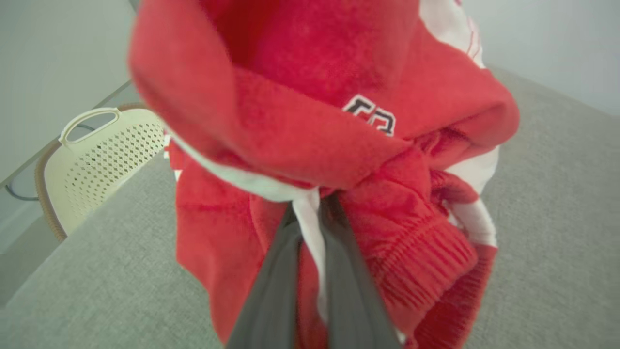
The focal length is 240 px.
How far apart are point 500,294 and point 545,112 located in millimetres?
173

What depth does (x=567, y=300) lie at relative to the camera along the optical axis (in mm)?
111

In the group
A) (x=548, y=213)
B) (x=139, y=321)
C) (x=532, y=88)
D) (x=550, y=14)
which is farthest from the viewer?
(x=550, y=14)

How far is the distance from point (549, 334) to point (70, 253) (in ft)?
0.85

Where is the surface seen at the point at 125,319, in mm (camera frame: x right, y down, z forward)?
(-93, 67, 112)

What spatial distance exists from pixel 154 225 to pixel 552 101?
1.083 feet

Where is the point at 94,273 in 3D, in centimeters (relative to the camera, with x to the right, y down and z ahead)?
(-12.0, 4.8, 12.4)

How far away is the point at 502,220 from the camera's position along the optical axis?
133 millimetres

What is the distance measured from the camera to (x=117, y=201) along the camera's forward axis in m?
0.15

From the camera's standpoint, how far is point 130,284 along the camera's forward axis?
12.0 cm

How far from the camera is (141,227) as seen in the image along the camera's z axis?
0.14 metres

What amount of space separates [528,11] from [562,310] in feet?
1.19

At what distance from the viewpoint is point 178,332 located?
0.11 meters

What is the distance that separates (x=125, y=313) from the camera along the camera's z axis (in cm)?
11.3

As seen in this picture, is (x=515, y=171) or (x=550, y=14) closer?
(x=515, y=171)

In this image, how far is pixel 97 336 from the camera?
4.28 inches

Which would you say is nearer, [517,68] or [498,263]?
[498,263]
